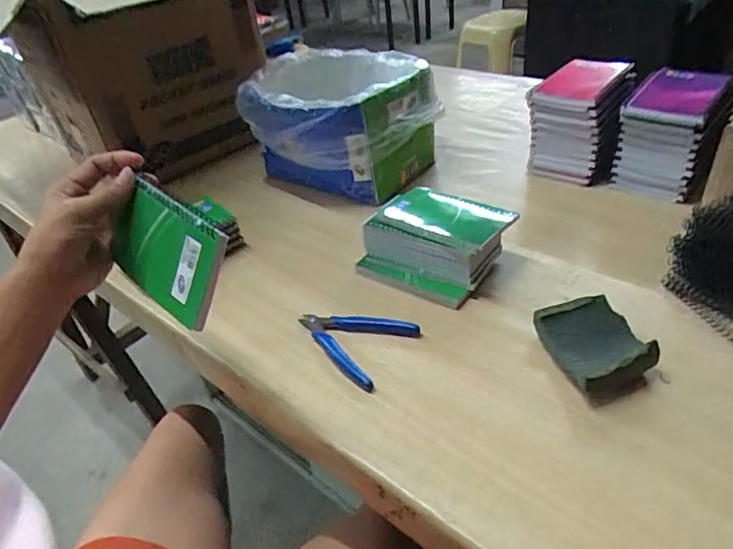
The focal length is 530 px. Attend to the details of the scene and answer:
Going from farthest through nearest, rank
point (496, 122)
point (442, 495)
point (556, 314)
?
point (496, 122) → point (556, 314) → point (442, 495)

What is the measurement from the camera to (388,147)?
2.320ft

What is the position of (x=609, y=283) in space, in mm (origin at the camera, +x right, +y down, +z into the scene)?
(257, 10, 560)

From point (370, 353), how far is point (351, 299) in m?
0.087

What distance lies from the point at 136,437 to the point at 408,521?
1.511 meters

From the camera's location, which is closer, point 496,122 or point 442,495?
point 442,495

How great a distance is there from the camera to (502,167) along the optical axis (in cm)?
79.5

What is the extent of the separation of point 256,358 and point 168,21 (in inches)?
22.10

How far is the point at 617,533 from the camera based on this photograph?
34.7 centimetres

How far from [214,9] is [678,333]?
0.757 metres

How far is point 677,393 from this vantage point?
1.420 feet

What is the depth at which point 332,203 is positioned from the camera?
76.0 centimetres

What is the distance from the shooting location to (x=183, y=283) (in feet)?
1.320

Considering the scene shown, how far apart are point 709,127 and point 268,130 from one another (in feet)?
1.764

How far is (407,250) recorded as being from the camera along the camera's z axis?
581 millimetres

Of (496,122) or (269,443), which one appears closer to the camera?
(496,122)

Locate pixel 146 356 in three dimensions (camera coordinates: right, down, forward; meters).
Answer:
(-0.687, 0.256, 1.655)

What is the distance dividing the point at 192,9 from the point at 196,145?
20.0 cm

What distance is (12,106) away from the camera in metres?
1.175

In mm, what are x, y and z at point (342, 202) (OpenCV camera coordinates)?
(-34, -104, 763)

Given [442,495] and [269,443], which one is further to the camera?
[269,443]

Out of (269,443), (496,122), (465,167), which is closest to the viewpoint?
(465,167)

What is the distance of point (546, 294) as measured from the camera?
1.795 feet
